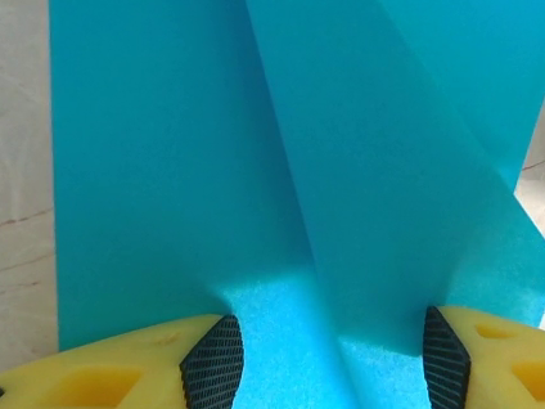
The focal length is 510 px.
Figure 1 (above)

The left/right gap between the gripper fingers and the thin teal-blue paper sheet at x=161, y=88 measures 23 mm to the left.
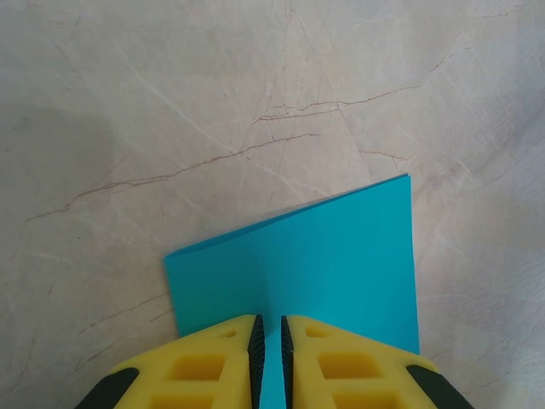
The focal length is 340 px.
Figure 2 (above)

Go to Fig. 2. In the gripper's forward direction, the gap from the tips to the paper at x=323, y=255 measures 19 mm.
